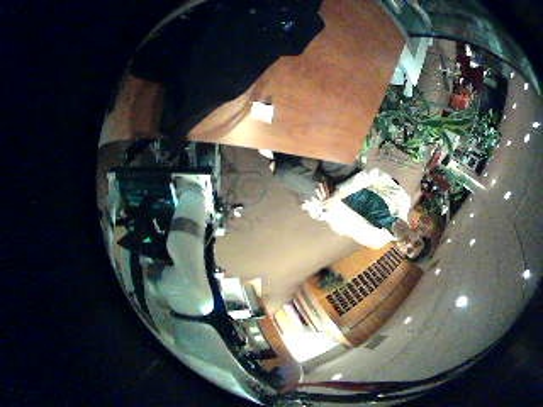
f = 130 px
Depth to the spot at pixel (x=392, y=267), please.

The spot at pixel (x=392, y=267) is at a depth of 4.04 m.

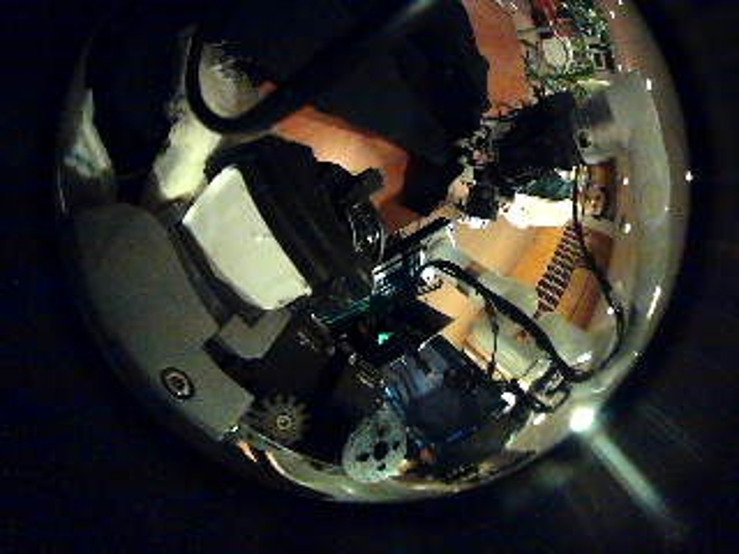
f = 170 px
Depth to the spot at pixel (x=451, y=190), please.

The spot at pixel (x=451, y=190) is at a depth of 0.38 m.

